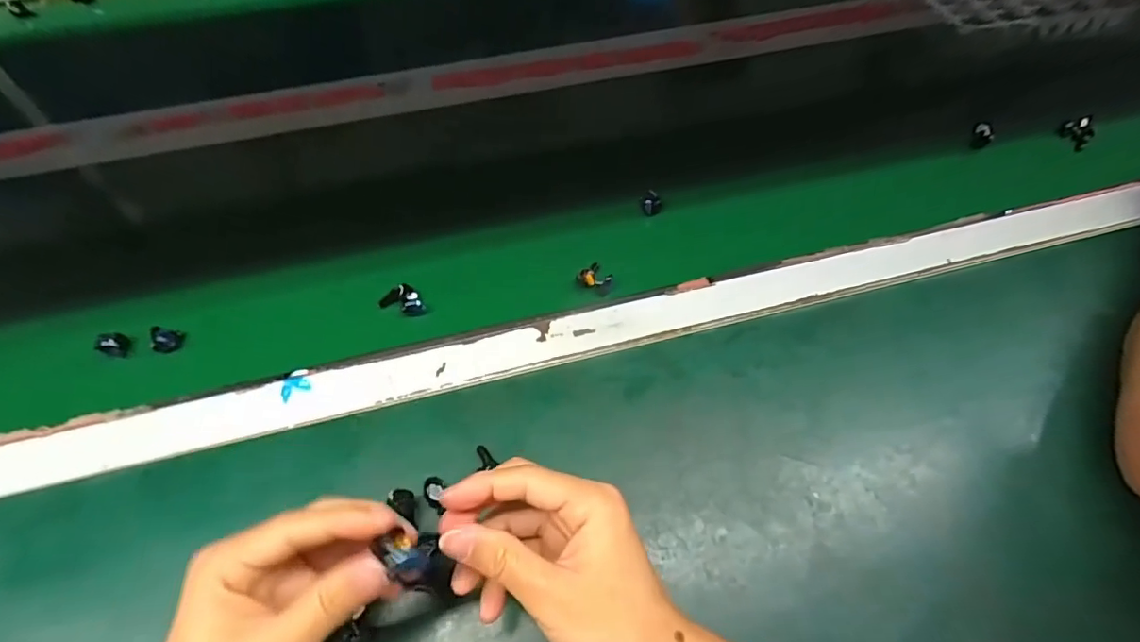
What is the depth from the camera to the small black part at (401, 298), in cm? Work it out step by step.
Edge pixels: (380, 298), (426, 312)
True size across the line of sight ≈ 3.9 cm
Size in the image = √((426 − 380)² + (312 − 298)²) = 48 px
Focal length ≈ 530 px
Distance = focal length × true size / size in the image = 530 × 3.9 / 48 = 43.1 cm
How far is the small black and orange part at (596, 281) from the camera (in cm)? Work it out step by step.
Edge pixels: (578, 271), (611, 284)
True size across the line of sight ≈ 3.0 cm
Size in the image = √((611 − 578)² + (284 − 271)²) = 35 px
Distance = focal length × true size / size in the image = 530 × 3.0 / 35 = 45.4 cm
